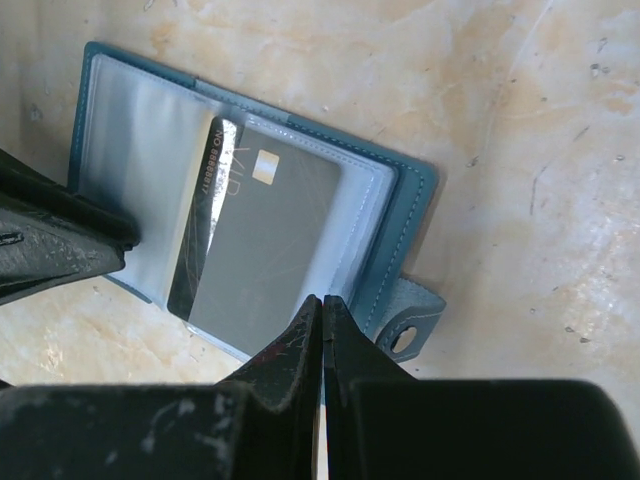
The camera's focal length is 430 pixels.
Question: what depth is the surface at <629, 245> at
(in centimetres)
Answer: 12.8 centimetres

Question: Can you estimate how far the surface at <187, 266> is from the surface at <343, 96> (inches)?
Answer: 3.7 inches

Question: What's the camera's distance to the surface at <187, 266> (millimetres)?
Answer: 184 millimetres

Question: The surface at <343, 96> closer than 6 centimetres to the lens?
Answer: No

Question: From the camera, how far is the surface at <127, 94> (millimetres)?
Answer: 178 millimetres

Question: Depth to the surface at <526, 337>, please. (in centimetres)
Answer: 14.5 centimetres

